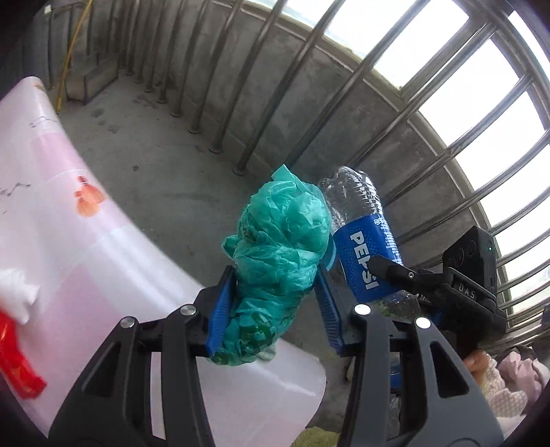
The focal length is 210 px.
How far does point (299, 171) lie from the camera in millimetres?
725

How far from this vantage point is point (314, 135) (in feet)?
1.95

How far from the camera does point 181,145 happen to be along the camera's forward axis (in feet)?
2.69

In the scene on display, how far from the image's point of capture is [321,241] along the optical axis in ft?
0.36

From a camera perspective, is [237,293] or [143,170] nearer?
[237,293]

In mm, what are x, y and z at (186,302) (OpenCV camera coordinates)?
(-68, 63, 139)

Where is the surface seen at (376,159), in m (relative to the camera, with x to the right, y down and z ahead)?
(0.289, -0.171, 0.543)

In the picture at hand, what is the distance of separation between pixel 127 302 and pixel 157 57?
45.44 inches

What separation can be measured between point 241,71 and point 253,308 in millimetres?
720

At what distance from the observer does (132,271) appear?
5.07 inches

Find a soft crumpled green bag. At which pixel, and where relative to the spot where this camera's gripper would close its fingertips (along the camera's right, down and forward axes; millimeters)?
(275, 271), offset (0, -9, -33)

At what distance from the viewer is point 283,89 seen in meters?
0.55

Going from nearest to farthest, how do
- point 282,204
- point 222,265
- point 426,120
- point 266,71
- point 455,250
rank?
point 282,204 < point 455,250 < point 426,120 < point 266,71 < point 222,265

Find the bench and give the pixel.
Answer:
[68, 240]

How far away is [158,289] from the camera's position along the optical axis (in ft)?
0.43

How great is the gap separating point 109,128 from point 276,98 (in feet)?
2.61

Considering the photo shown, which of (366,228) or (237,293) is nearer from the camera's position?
(237,293)

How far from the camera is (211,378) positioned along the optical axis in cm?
11.5

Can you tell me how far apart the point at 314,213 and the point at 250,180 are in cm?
81.3
